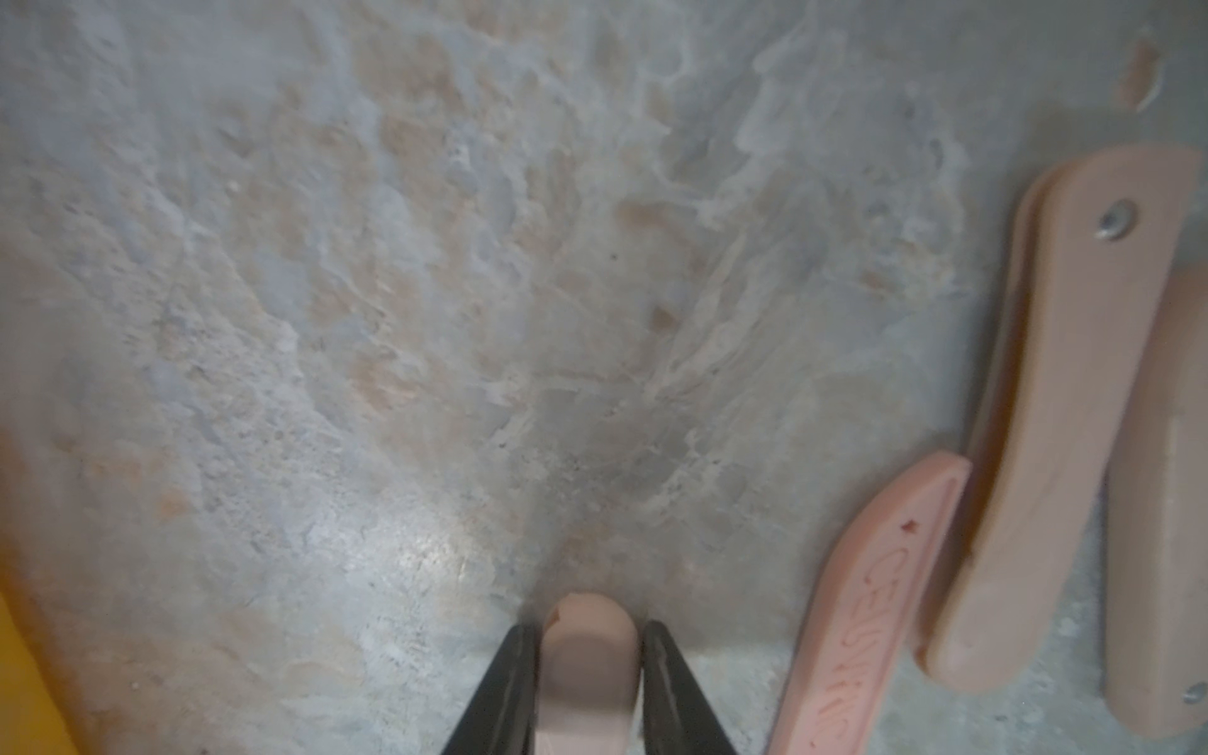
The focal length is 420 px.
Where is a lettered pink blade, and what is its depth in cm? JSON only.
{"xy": [863, 621], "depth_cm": 9.3}
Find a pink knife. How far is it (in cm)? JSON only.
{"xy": [586, 681], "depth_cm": 8.7}
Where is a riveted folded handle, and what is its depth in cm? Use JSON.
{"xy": [1071, 404], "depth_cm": 7.6}
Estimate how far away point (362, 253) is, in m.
0.08
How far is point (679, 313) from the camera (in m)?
0.08
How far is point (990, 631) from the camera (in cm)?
8.8
